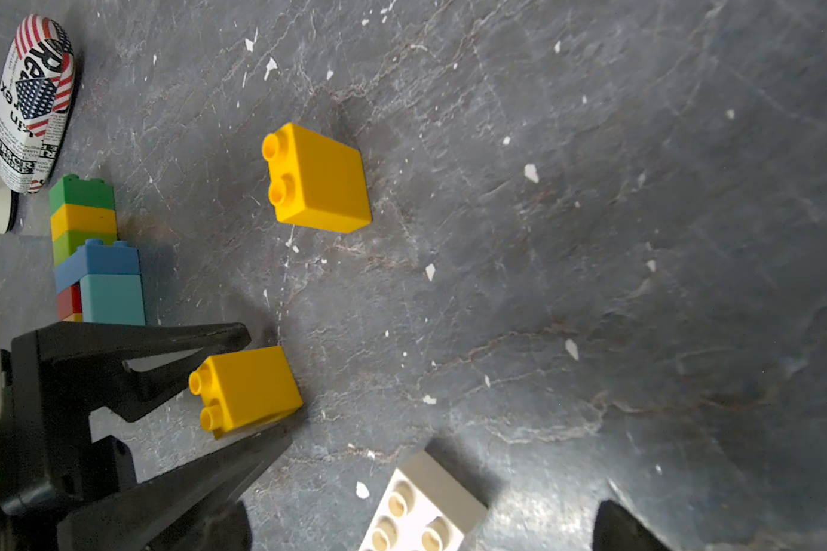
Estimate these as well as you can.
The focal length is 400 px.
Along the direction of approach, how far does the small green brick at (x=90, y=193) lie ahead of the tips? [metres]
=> 0.238 m
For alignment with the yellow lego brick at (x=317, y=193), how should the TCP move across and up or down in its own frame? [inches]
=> left: 1.6 in, then up: 2.0 in
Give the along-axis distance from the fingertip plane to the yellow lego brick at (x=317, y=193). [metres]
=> 0.087 m
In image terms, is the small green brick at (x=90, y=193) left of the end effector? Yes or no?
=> yes
